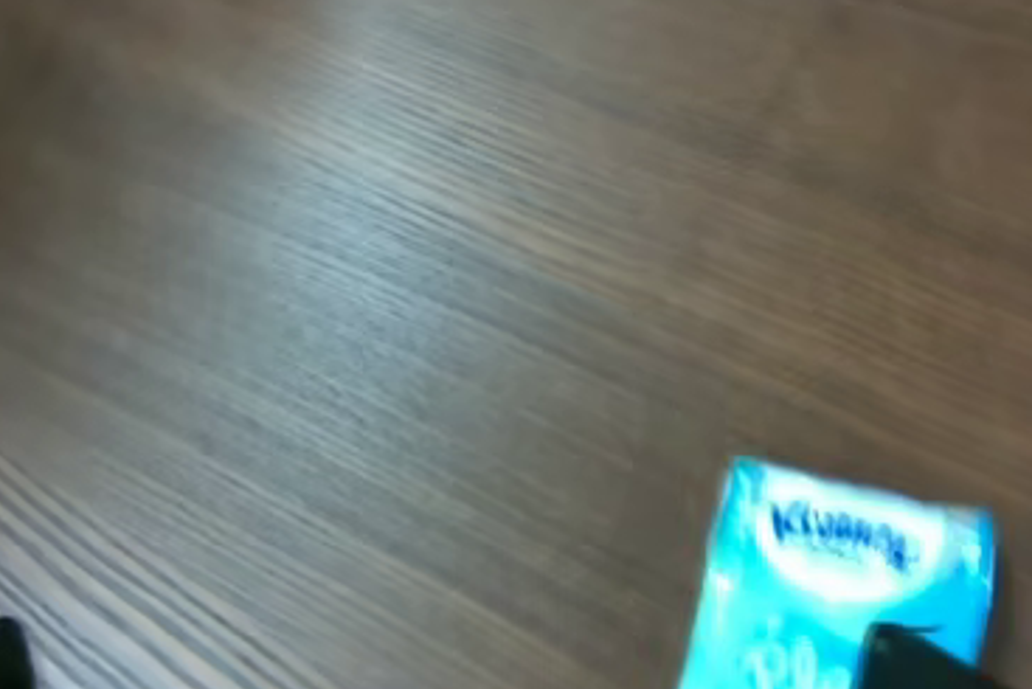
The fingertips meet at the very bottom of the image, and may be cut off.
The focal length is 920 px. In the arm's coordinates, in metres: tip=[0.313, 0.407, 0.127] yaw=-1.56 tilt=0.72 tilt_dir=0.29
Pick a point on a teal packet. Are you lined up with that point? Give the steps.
Teal packet: pixel (836, 555)
Spot straight below the gripper: (576, 612)
Offset right in the image ≈ 0.057 m
Offset up in the image ≈ 0.013 m
Image right, in the arm's axes = (cos(yaw), sin(yaw)) = (cos(-1.56), sin(-1.56)) = (0.011, -1.000)
Image up, in the arm's axes = (-sin(yaw), cos(yaw)) = (1.000, 0.011)
Move = offset right × image right + offset up × image up = 0.057 × (0.011, -1.000) + 0.013 × (1.000, 0.011) = (0.014, -0.057) m
New position = tip + move = (0.313, 0.407) + (0.014, -0.057) = (0.327, 0.350) m
Length of the move = √(0.014² + (-0.057)²) = 0.059 m
Lined up (within 0.02 m)? 0.059 ≥ 0.02, so no
